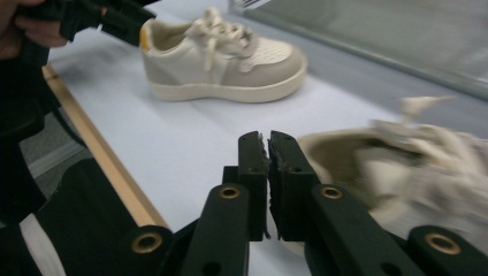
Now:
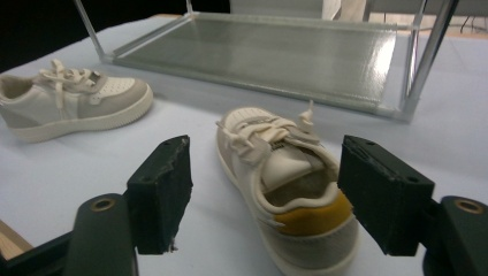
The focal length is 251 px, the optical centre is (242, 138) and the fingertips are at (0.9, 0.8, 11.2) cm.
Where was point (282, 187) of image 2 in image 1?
out of view
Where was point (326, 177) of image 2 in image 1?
out of view
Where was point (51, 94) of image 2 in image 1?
[201, 52]
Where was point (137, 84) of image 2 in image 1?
[295, 53]
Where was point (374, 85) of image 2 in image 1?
out of view
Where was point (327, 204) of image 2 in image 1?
out of view
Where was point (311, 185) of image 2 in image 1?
out of view
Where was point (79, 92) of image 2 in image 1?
[231, 54]
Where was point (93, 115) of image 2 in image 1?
[238, 84]
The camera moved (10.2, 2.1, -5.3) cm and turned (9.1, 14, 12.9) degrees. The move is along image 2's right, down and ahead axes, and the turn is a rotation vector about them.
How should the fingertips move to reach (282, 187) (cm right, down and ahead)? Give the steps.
In image 1: out of view, so can't triangulate
Depth ≈ 16.5 cm
Right of the camera = (x - centre x) * depth / focal length = (282 - 242) * 16.5 / 251 = 2.6 cm
Down from the camera = (y - centre y) * depth / focal length = (187 - 138) * 16.5 / 251 = 3.2 cm
From the fingertips = (right, down, depth) - fingertips = (2.6, 3.2, 16.5) - (0.9, 0.8, 11.2) = (1.7, 2.4, 5.3) cm
Between the fingers? no
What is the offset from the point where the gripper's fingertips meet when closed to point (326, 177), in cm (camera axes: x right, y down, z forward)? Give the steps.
In image 1: out of view, so can't triangulate
Depth ≈ 16.2 cm
Right of the camera = (x - centre x) * depth / focal length = (326 - 242) * 16.2 / 251 = 5.4 cm
Down from the camera = (y - centre y) * depth / focal length = (177 - 138) * 16.2 / 251 = 2.5 cm
From the fingertips = (right, down, depth) - fingertips = (5.4, 2.5, 16.2) - (0.9, 0.8, 11.2) = (4.5, 1.7, 5.0) cm
Between the fingers? no
